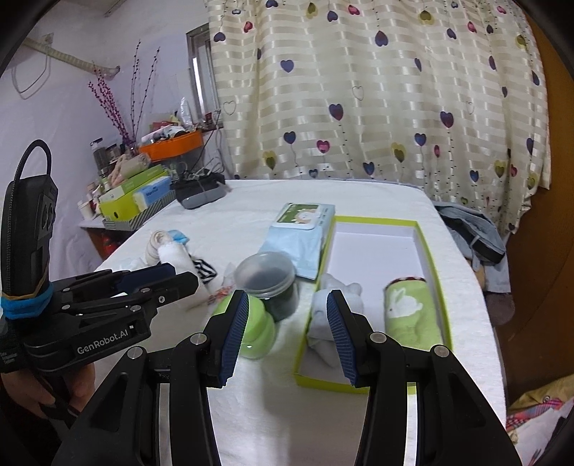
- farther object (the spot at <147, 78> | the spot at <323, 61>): the spot at <147, 78>
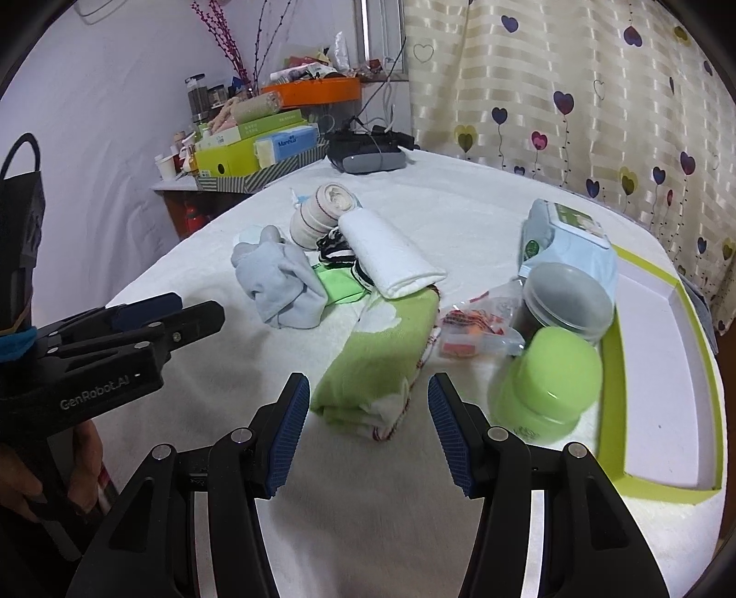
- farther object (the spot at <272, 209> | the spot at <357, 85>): the spot at <357, 85>
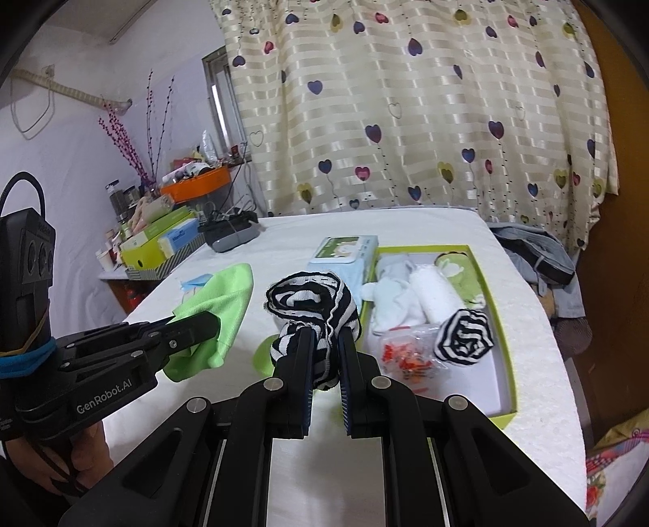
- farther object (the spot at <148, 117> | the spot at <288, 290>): the spot at <148, 117>
